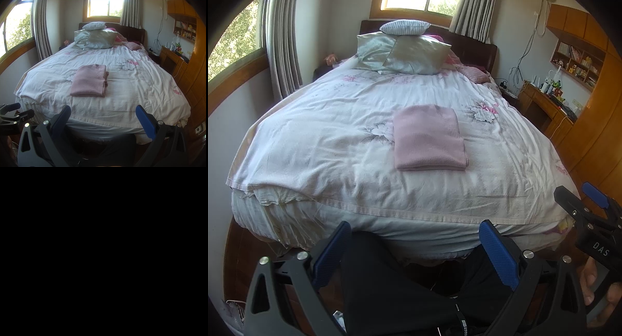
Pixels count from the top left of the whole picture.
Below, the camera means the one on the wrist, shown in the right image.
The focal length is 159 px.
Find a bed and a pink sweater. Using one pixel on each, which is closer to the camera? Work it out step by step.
Bed: pixel (311, 144), depth ≈ 39.1 cm
Pink sweater: pixel (428, 138), depth ≈ 45.7 cm
Comparison: 39.1 < 45.7
Answer: bed
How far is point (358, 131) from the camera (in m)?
0.49
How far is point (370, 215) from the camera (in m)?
0.39
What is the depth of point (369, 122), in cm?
53.6
